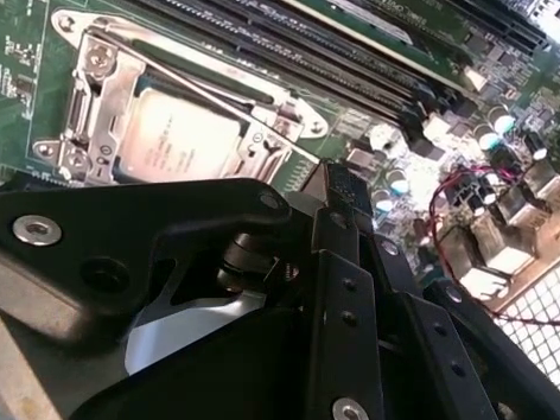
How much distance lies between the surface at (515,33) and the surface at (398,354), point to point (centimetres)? roughly 12.5 centimetres
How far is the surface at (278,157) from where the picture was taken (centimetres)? Roughly 19.5 centimetres.
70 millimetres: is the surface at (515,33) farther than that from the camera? Yes
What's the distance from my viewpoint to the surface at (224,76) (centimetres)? Roughly 17.4 centimetres.
